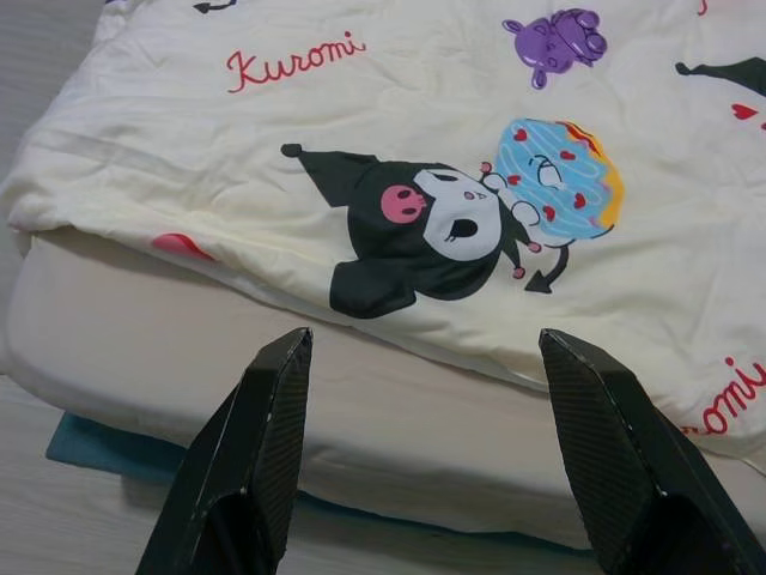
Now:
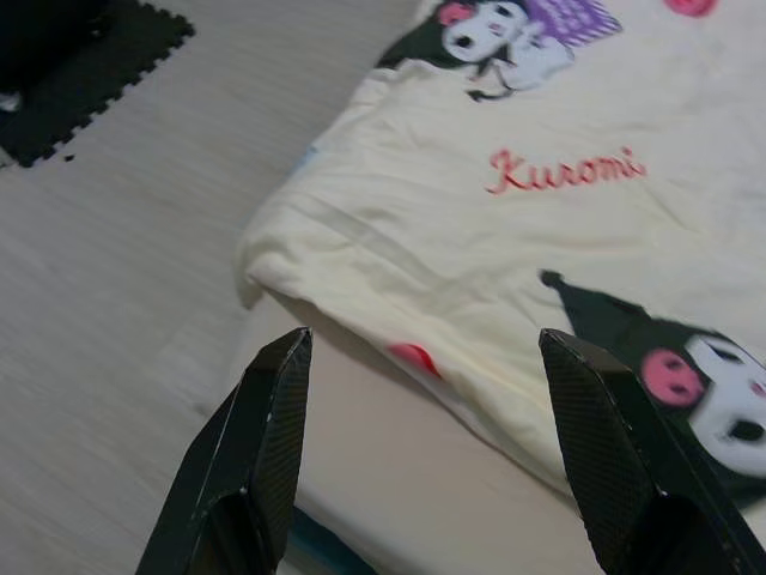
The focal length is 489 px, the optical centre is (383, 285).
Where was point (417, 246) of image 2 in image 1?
[166, 151]
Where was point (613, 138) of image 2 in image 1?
[334, 24]
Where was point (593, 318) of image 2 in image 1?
[331, 173]
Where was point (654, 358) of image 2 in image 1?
[388, 193]
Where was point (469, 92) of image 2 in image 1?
[197, 6]
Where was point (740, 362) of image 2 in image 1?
[456, 180]
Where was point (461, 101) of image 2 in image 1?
[190, 16]
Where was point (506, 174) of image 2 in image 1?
[242, 73]
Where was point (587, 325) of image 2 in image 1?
[326, 179]
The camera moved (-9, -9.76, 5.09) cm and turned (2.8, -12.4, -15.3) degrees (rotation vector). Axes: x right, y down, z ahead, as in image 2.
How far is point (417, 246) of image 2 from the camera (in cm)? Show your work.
Match in image 1: (166, 151)
Lens distortion: small
With the camera's turn undone = (166, 151) rotated by (-2.8, 12.4, 15.3) degrees = (320, 148)
Shift in y = 148 − 246 = -98 px
Pixels from centre = 148 − 285 = -137 px
Depth = (focal length × move down − pixels from centre × move ahead) / shift = (489 × (-9.76) − (-137) × 5.09) / (-98) = (-4772.64 − (-697.33)) / (-98) = -4075.31 / (-98) = 41.6 cm
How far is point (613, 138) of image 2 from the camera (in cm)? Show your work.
Match in image 1: (334, 24)
Lens distortion: small
With the camera's turn undone = (334, 24) rotated by (-2.8, 12.4, 15.3) degrees = (506, 60)
Shift in x = 506 − 613 = -107 px
Pixels from centre = 506 − 383 = 123 px
Depth = (focal length × move right − pixels from centre × move ahead) / shift = (489 × (-9) − 123 × 5.09) / (-107) = (-4401 − 626.07) / (-107) = -5027.07 / (-107) = 47.0 cm
